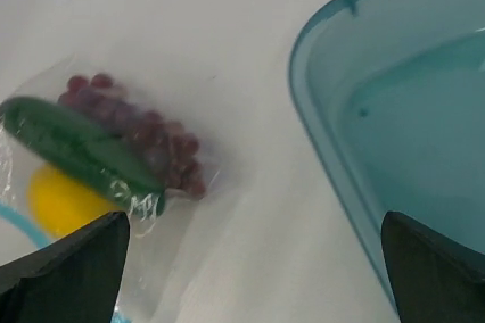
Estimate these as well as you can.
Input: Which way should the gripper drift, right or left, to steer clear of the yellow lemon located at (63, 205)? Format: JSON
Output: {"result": "right"}
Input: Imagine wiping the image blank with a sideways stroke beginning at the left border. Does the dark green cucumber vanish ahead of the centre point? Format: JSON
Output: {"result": "yes"}
